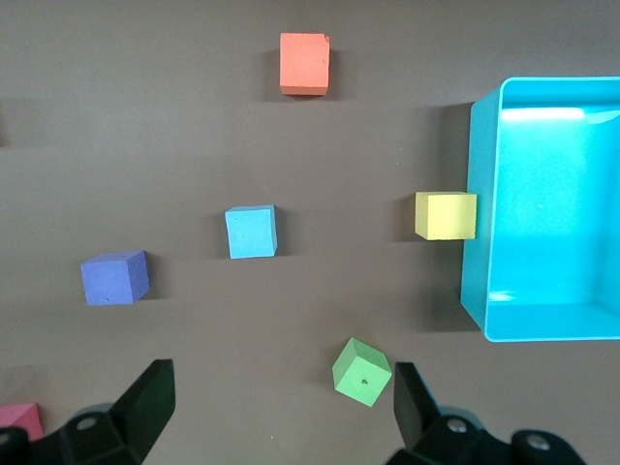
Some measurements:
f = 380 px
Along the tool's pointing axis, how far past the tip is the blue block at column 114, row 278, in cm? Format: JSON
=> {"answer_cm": 33.4}
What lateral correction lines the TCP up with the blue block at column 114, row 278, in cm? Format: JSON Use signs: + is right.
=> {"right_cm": -25.0}
